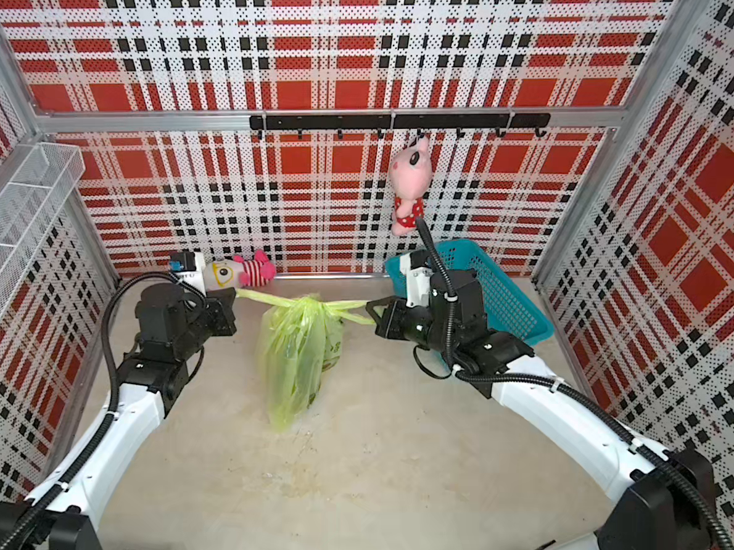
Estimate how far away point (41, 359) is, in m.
0.96
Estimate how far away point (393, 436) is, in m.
0.95
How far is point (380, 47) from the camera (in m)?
0.83
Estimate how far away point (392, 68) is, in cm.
85.8
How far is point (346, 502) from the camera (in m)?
0.86
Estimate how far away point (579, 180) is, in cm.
104.5
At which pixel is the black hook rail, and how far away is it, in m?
(501, 124), 0.905 m
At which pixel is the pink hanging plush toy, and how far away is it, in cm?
(410, 168), 92.9 cm
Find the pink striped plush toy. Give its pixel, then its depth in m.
(256, 274), 1.166 m
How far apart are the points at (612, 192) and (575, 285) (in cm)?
23.8
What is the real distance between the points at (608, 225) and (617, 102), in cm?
25.2
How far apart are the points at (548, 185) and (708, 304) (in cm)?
44.0
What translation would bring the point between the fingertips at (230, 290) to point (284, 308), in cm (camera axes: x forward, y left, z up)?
0.6, -9.6, -3.3
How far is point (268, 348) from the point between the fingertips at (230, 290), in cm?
12.9
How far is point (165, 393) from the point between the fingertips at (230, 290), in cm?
27.0
